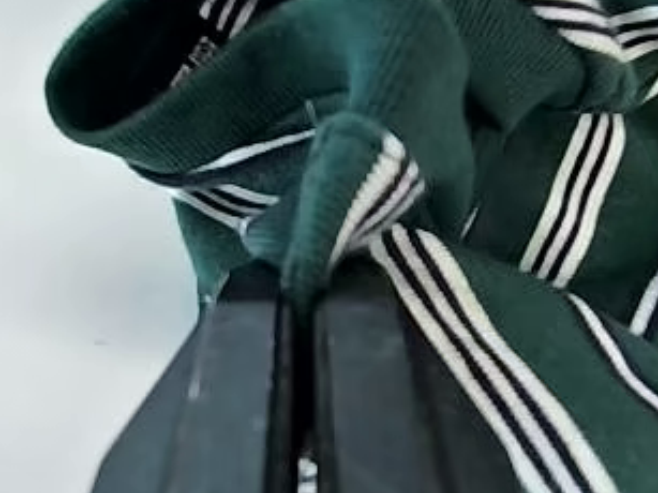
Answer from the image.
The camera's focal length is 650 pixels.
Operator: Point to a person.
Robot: Can't see any person.
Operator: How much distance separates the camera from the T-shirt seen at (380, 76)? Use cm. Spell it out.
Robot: Eight centimetres.
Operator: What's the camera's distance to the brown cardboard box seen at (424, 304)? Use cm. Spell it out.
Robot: Not visible.
